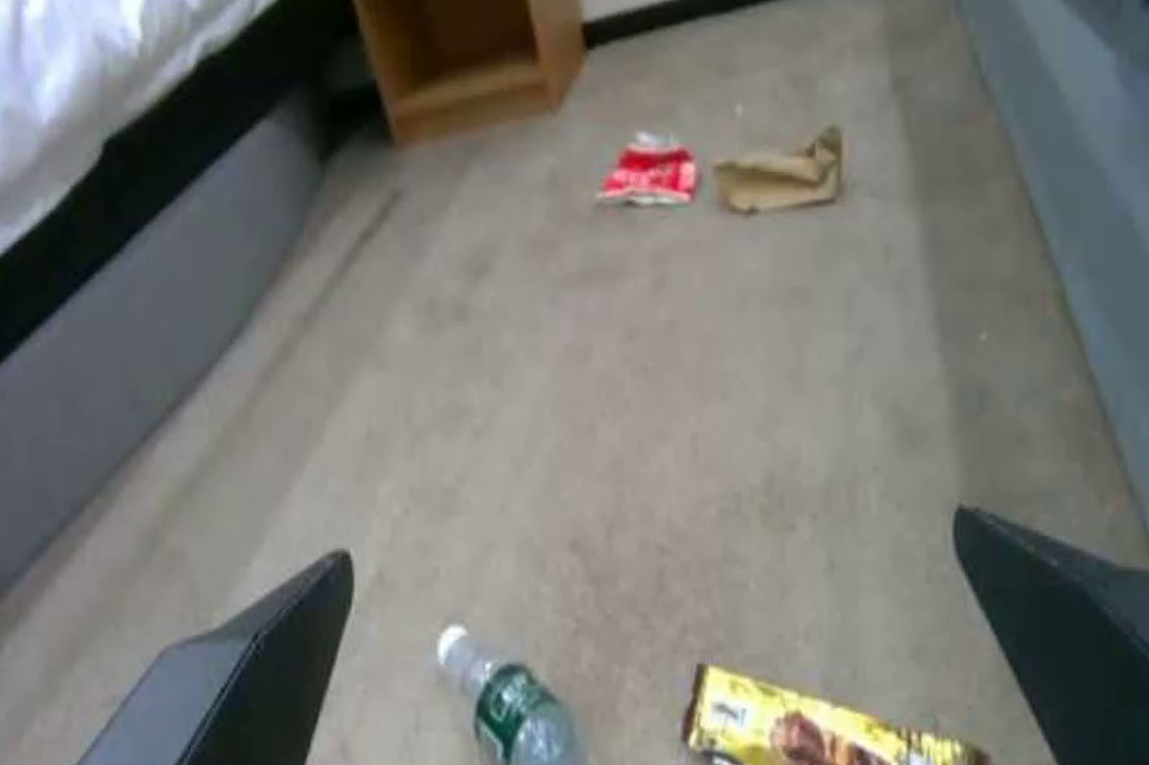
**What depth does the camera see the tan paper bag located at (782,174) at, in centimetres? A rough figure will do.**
108 centimetres

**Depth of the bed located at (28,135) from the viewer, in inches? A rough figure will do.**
37 inches

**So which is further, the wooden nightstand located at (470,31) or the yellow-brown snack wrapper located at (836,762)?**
the wooden nightstand

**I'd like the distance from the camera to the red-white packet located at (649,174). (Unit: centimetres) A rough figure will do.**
123 centimetres

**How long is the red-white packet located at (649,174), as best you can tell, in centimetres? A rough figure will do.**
14 centimetres

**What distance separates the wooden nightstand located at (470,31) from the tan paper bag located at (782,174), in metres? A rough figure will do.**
1.10 metres

